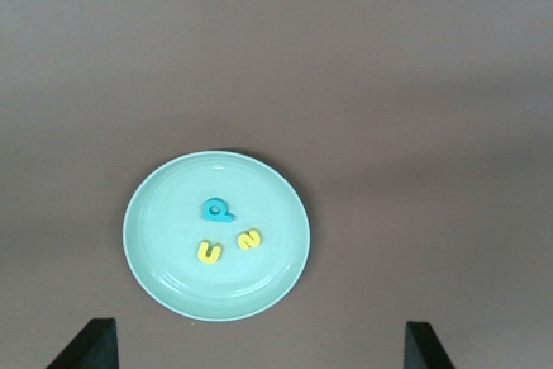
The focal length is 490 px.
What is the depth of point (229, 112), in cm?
51.4
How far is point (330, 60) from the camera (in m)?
0.505
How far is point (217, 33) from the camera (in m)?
0.492
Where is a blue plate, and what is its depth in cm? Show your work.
Position in the image: (214, 225)
Endpoints: (123, 235), (309, 235)
Apparent size = 309 - 123 = 186 px
Real size ≈ 19.8 cm
Depth = focal length × real size / apparent size = 490 × 19.8 / 186 = 52.2 cm
